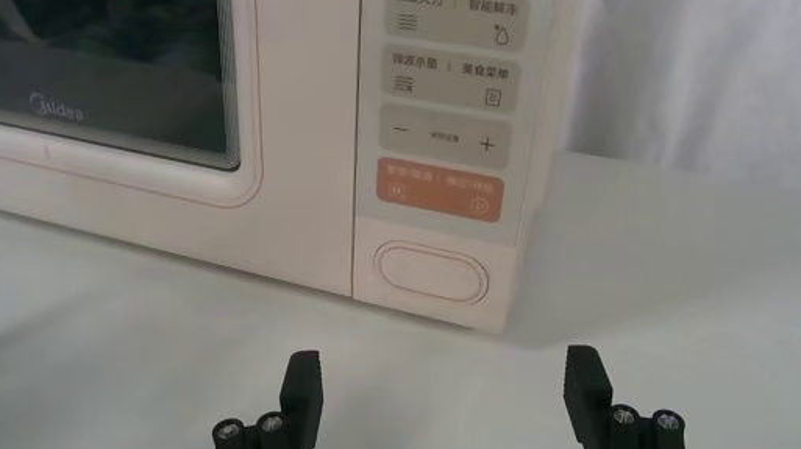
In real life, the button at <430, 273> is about 57 mm long.
